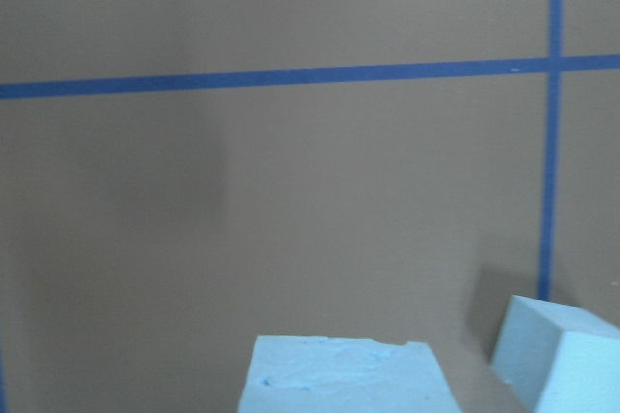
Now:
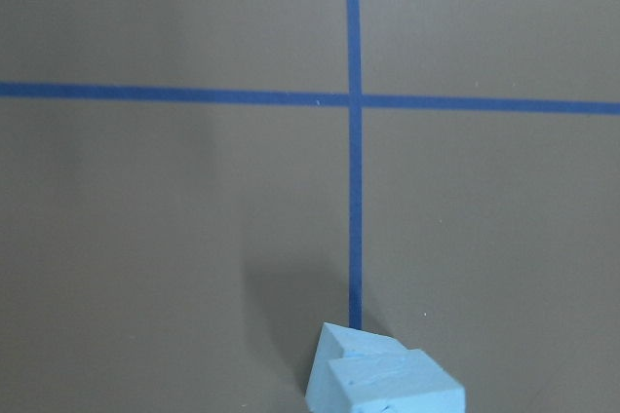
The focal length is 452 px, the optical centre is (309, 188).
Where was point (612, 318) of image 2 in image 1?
out of view
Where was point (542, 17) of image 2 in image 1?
out of view
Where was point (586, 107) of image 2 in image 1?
out of view
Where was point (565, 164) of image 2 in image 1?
out of view
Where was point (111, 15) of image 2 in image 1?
out of view
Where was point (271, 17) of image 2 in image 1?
out of view
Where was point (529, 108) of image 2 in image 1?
out of view
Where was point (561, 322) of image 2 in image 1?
out of view
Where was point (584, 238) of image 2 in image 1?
out of view
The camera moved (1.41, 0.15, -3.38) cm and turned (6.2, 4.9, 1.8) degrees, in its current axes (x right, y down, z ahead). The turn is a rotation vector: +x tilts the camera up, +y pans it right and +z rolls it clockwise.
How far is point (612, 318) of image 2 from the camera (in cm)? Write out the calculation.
In image 1: out of view, so can't triangulate
Depth ≈ 37.4 cm
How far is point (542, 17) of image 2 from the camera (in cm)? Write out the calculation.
In image 1: out of view, so can't triangulate
Depth ≈ 35.9 cm
